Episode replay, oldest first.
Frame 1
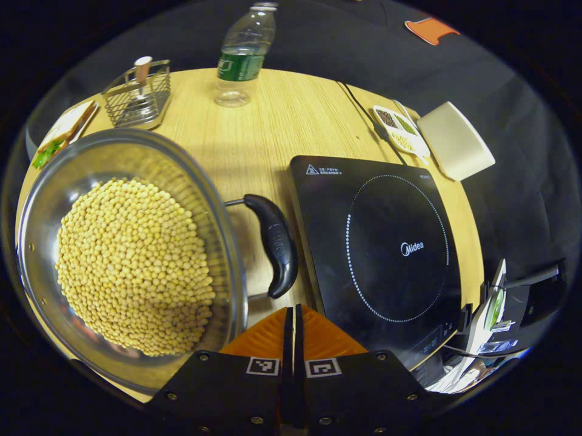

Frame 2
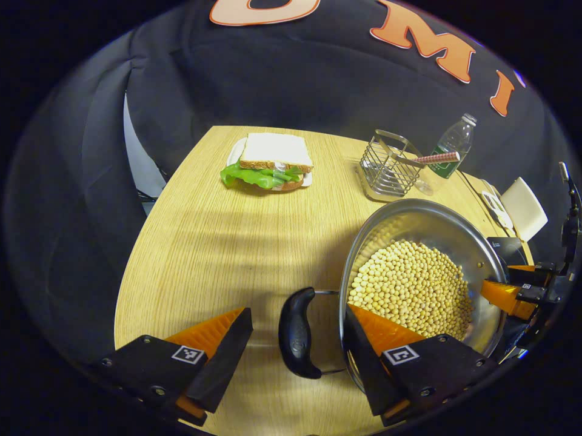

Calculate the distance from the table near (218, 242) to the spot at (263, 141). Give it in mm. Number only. 186
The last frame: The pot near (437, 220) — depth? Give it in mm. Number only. 191
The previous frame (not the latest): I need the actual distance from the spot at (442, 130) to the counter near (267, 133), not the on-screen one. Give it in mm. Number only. 412
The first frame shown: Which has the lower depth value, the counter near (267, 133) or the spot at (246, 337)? spot at (246, 337)
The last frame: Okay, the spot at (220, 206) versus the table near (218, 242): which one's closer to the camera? table near (218, 242)
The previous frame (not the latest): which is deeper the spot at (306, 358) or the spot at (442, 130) spot at (442, 130)
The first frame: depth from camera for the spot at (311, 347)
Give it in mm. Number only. 76
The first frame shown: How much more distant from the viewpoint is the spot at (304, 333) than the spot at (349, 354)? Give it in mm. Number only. 24
